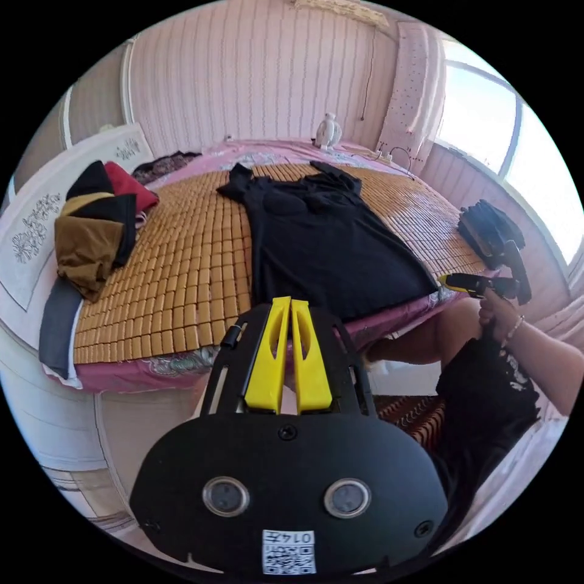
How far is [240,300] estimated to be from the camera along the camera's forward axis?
0.965 ft

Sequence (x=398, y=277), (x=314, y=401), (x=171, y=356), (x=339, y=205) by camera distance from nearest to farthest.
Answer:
(x=314, y=401)
(x=171, y=356)
(x=398, y=277)
(x=339, y=205)

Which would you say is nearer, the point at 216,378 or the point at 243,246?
the point at 216,378

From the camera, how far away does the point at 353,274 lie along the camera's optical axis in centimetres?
33.2

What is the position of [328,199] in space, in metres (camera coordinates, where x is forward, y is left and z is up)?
(0.484, -0.112, 0.312)

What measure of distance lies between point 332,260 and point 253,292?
0.175 metres

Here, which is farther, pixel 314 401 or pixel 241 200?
pixel 241 200

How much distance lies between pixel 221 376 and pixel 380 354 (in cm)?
77.8

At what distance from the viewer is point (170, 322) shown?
259 millimetres

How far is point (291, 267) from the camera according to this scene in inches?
13.01

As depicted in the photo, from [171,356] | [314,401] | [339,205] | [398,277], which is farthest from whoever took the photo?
[339,205]

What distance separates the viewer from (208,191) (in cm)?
53.5

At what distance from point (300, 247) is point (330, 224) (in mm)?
128

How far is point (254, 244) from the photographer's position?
0.355 m

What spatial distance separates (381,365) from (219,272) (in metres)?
0.863

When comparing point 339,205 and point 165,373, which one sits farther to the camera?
point 339,205

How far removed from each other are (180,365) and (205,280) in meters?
0.168

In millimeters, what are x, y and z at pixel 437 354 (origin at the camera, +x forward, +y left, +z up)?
(405, -450, -176)

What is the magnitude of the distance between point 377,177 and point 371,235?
26.61 inches

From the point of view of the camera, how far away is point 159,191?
0.583m

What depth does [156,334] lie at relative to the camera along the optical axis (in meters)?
0.244

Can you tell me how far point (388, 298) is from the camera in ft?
1.019

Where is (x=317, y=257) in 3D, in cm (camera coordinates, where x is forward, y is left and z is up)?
(35.0, -4.9, 8.6)
